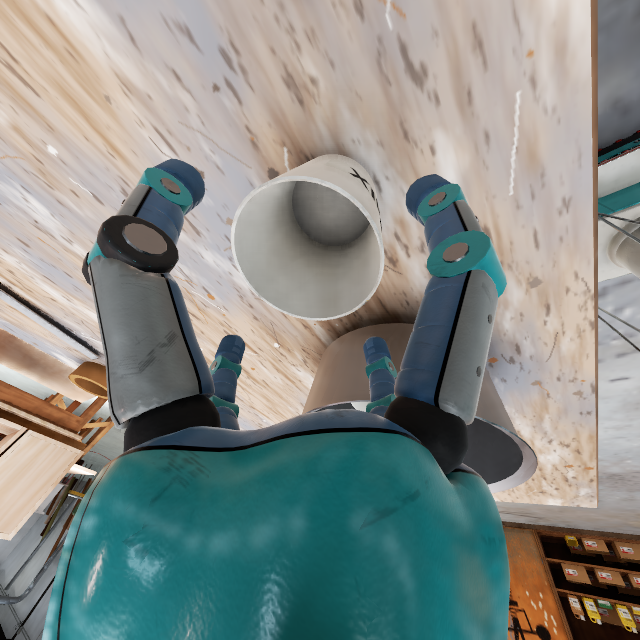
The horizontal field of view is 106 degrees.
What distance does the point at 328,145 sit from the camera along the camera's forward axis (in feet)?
0.600

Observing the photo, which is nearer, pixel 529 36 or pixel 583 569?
pixel 529 36

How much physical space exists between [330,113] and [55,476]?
2.913 m

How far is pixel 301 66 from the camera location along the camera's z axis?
157 millimetres

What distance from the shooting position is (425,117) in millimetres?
162

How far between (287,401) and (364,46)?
47.5 centimetres

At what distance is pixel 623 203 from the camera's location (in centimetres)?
68.0

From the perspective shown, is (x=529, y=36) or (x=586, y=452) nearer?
(x=529, y=36)

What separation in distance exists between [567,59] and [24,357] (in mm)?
3640

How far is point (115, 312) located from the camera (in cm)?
4.6

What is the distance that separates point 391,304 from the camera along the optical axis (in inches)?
10.64

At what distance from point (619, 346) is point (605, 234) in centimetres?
92.6

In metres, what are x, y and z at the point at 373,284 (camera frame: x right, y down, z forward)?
(0.032, -0.021, 0.145)

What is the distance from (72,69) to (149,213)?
25.0 centimetres

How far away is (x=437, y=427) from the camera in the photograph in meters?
0.043

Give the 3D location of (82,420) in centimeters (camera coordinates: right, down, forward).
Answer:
(-199.8, 84.6, 203.1)

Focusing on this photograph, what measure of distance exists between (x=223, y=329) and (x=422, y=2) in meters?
0.359

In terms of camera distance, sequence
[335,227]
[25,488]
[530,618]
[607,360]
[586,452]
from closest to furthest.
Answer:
[335,227] → [586,452] → [607,360] → [25,488] → [530,618]

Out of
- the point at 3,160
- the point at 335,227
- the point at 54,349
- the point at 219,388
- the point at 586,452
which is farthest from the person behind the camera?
the point at 54,349

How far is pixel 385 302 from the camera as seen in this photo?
270mm

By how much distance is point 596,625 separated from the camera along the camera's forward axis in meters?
2.924

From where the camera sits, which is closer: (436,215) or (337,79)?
(436,215)

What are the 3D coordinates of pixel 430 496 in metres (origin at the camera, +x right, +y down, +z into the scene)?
(0.014, 0.023, 0.031)
